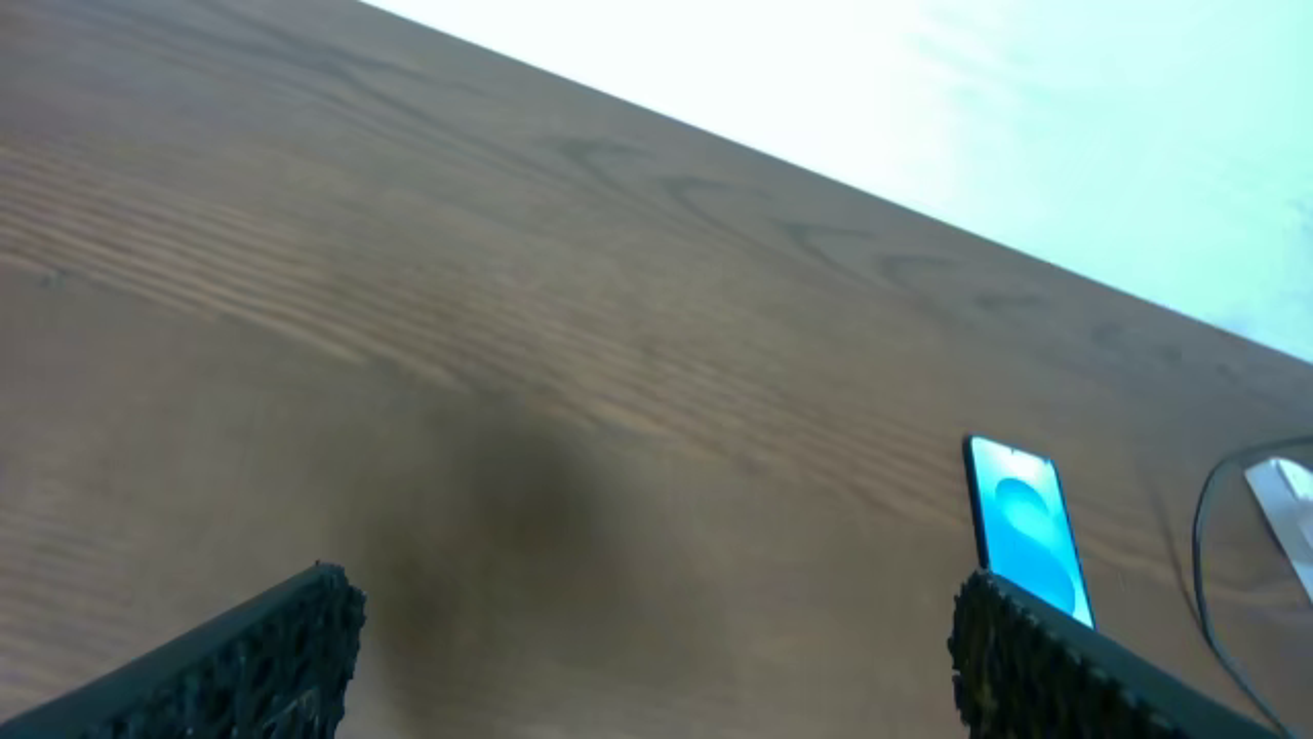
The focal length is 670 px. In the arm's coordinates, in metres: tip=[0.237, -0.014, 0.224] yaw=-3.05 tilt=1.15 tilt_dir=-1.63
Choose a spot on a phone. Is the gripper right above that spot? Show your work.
Phone: at (1018, 506)
Spot straight below the gripper: below the image
Error right in the image ≈ 0.341 m
Error up in the image ≈ 0.182 m
Image right, in the arm's axes = (cos(yaw), sin(yaw)) = (cos(-3.05), sin(-3.05)) = (-0.996, -0.091)
Image up, in the arm's axes = (-sin(yaw), cos(yaw)) = (0.091, -0.996)
Move = error right × image right + error up × image up = 0.341 × (-0.996, -0.091) + 0.182 × (0.091, -0.996) = (-0.323, -0.212) m
Target = tip + move = (0.237, -0.014) + (-0.323, -0.212) = (-0.086, -0.226) m
Distance to move = √((-0.323)² + (-0.212)²) = 0.386 m
Lined up (within 0.02 m)? 0.386 ≥ 0.02, so no
